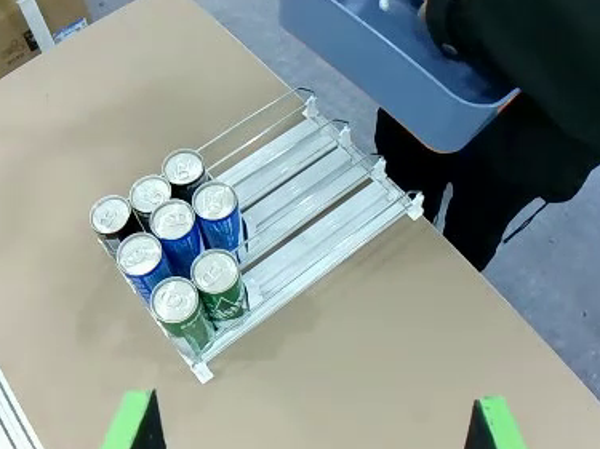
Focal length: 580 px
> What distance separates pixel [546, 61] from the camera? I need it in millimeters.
About 519 mm from the camera.
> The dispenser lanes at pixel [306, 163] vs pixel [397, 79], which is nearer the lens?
Pixel [397, 79] is nearer.
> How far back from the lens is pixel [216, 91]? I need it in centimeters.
Roughly 90.9 cm.
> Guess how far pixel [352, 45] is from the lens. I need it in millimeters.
Estimated at 574 mm.
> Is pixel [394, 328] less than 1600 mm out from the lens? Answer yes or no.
Yes
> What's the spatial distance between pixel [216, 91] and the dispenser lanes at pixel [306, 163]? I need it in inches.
About 8.1 in, straight-line.
